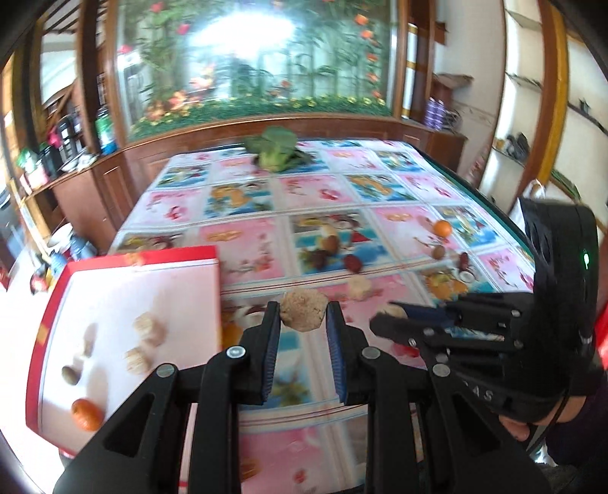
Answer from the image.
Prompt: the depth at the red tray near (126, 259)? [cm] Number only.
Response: 24.7

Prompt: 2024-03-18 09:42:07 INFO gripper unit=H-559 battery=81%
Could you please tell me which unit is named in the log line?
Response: H-559

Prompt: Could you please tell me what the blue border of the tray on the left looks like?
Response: The tray's border is red, not blue

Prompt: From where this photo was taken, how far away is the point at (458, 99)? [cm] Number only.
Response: 122.9

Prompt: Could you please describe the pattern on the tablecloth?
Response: A grid of colourful picture squares

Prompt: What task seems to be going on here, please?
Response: Picking up and sorting small food-like items

